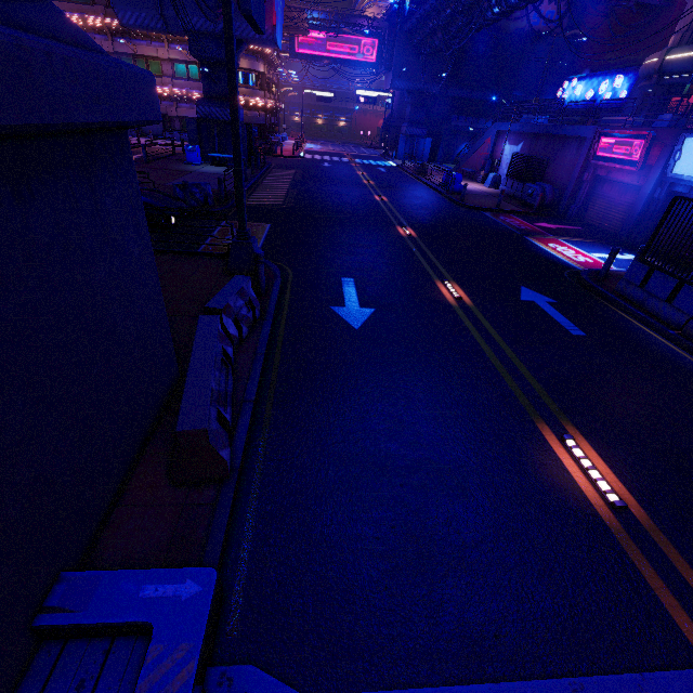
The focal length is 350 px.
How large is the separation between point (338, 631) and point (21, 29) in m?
5.29

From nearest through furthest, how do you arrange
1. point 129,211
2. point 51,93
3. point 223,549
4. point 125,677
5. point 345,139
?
1. point 51,93
2. point 125,677
3. point 223,549
4. point 129,211
5. point 345,139

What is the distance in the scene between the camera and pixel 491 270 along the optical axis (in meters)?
12.0

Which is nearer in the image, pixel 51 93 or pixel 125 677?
pixel 51 93

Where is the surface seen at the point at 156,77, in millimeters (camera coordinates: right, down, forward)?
(-18990, -26888, 34625)

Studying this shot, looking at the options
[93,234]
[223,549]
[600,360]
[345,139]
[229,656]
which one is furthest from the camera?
[345,139]

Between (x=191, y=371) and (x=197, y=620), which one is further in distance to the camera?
(x=191, y=371)

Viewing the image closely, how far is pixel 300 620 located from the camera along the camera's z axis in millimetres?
3205

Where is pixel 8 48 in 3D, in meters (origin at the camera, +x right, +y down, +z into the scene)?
(-1.91, -1.68, 1.96)

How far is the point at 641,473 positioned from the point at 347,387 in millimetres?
4555

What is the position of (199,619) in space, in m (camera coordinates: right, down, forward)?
(-1.18, 2.20, 2.79)

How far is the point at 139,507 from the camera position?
3752mm

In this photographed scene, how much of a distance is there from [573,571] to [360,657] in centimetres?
251

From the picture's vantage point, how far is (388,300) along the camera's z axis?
9180 mm

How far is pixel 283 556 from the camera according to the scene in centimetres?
366

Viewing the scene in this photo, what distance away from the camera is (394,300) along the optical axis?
922 centimetres

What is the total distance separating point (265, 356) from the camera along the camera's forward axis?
653 cm

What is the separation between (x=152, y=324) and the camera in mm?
4516

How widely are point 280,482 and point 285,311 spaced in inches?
181

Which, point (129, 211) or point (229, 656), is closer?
point (229, 656)

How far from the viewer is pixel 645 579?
380cm

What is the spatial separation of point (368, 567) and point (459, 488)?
161 centimetres

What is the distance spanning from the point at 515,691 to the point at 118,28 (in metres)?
49.3
